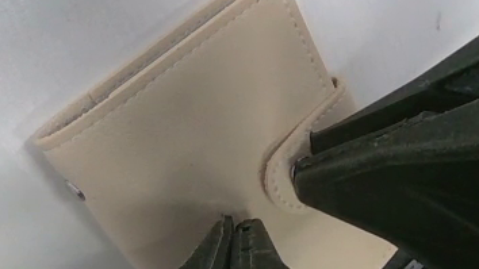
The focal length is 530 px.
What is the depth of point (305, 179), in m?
0.143
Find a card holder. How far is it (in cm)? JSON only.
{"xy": [190, 138], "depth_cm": 14.0}
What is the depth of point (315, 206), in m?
0.148
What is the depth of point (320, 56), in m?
0.157
